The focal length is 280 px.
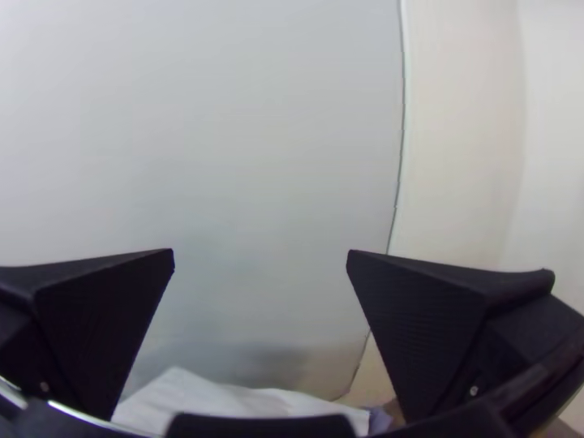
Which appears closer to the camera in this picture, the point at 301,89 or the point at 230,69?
the point at 230,69

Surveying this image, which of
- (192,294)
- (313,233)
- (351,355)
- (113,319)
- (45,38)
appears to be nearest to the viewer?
(113,319)

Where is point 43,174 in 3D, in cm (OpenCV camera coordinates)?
(-35.3, -5.1, 27.6)

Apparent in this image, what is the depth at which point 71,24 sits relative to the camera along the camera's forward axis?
21.9 cm

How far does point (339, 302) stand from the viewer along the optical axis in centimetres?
60.3

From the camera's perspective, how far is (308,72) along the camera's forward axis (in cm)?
40.2

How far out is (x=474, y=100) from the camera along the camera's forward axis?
413mm

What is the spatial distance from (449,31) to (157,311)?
77.0 centimetres

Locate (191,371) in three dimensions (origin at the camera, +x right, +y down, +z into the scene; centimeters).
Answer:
(-19.7, 32.8, 49.5)

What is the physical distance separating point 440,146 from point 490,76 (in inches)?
7.27

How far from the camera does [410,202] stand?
59.0cm

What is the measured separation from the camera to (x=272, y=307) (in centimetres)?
52.4

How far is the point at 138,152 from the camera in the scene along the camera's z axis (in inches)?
13.16

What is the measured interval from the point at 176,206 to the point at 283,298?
0.273m

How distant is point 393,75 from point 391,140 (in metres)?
0.134

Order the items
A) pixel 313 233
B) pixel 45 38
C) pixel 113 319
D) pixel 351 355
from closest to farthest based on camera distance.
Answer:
1. pixel 113 319
2. pixel 45 38
3. pixel 313 233
4. pixel 351 355

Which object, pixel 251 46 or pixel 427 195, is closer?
pixel 251 46

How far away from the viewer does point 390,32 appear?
0.448 m

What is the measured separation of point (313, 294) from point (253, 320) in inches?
5.20

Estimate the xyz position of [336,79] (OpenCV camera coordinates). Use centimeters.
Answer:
(8.0, -23.3, 42.7)

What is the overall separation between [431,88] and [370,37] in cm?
16.7

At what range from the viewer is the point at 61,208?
0.998ft

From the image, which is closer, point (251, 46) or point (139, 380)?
point (251, 46)
